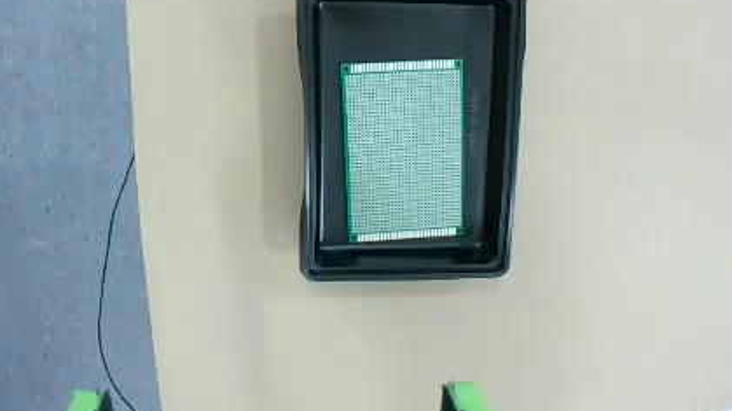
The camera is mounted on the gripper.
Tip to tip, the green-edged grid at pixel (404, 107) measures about 12 cm.
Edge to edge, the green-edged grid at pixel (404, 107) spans 8 cm.
